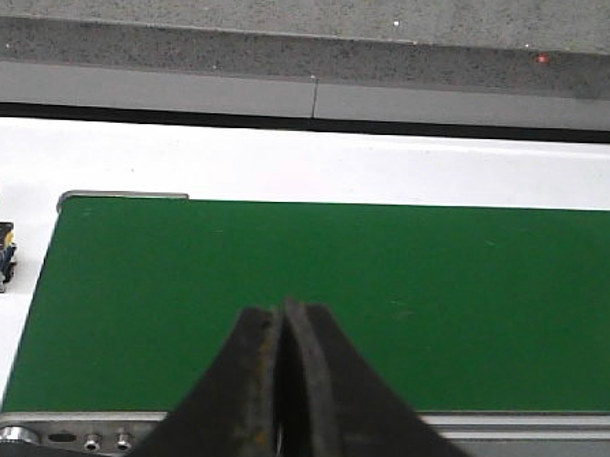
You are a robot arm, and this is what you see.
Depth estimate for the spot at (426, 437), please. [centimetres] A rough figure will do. about 8 cm
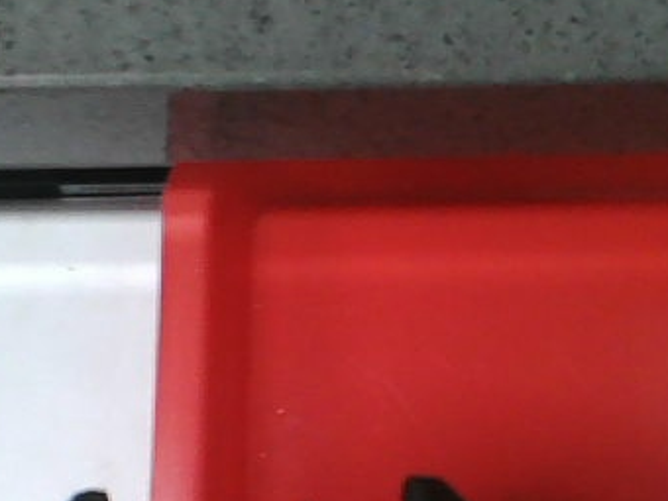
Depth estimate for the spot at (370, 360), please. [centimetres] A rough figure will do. about 28 cm
